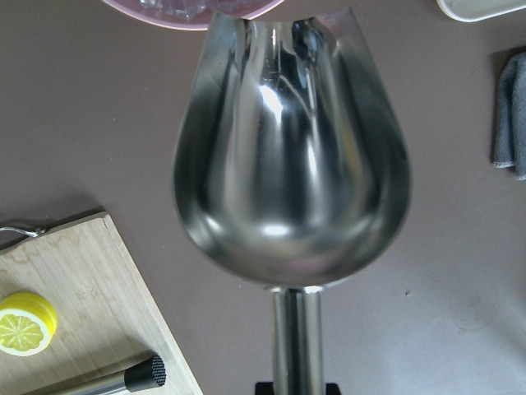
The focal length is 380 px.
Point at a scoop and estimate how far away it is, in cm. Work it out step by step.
Position in the image: (288, 164)
Edges: (176, 206), (408, 200)
Apparent size = sqrt((408 - 176)**2 + (206 - 200)**2) = 232 px
Real size ~ 8.4 cm
Depth = focal length * real size / apparent size = 380 * 8.4 / 232 = 13.8 cm
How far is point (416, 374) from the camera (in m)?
0.48
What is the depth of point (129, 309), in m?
0.40
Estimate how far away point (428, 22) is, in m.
0.34
